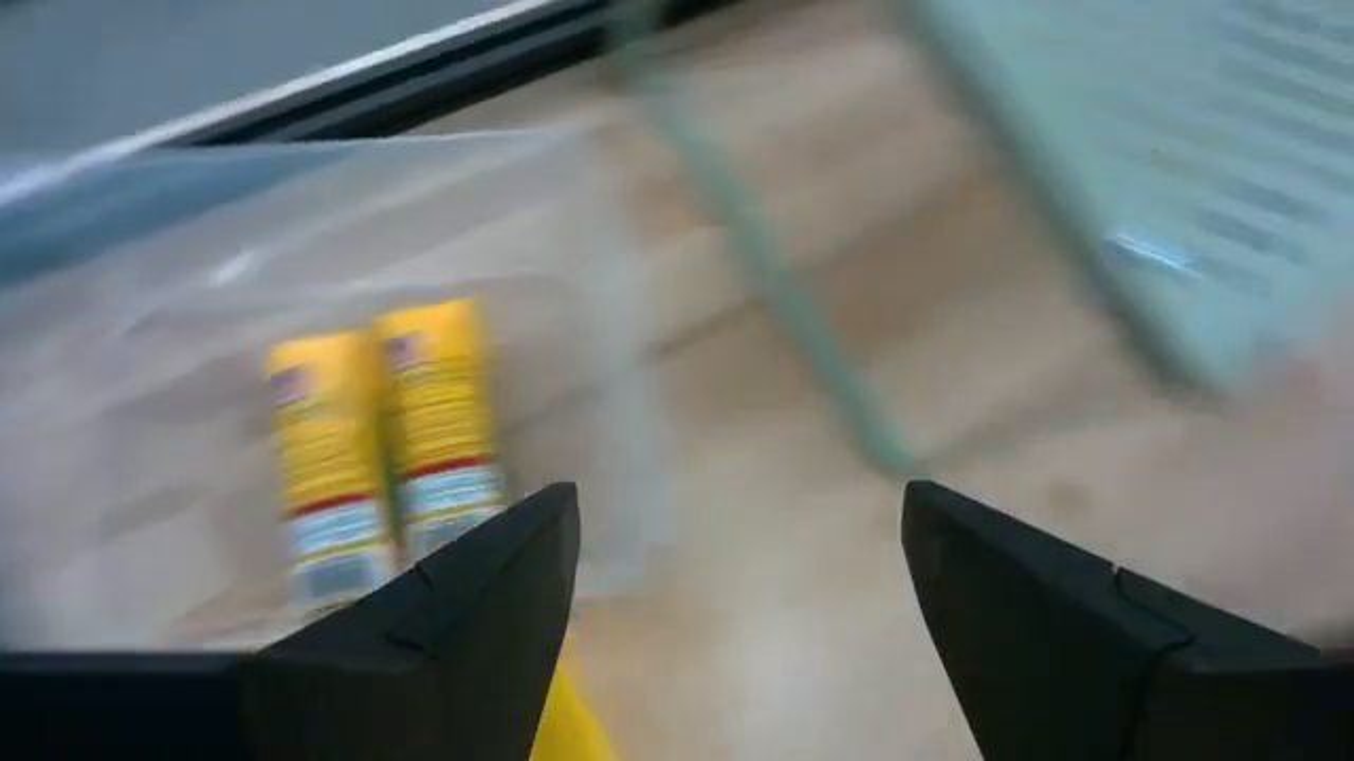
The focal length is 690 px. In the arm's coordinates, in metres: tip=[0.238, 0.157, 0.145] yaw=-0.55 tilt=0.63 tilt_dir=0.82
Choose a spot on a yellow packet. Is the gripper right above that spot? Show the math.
Yellow packet: pixel (449, 474)
Going straight down, the gripper lands at: (651, 546)
Offset right in the image ≈ -0.071 m
Offset up in the image ≈ 0.022 m
Image right, in the arm's axes = (cos(yaw), sin(yaw)) = (cos(-0.55), sin(-0.55)) = (0.853, -0.523)
Image up, in the arm's axes = (-sin(yaw), cos(yaw)) = (0.523, 0.853)
Move = offset right * image right + offset up * image up = -0.071 * (0.853, -0.523) + 0.022 * (0.523, 0.853) = (-0.049, 0.056) m
New position = tip + move = (0.238, 0.157) + (-0.049, 0.056) = (0.189, 0.213) m
Length of the move = sqrt((-0.049)^2 + 0.056^2) = 0.074 m
Lined up (within 0.02 m)? 0.074 >= 0.02, so no
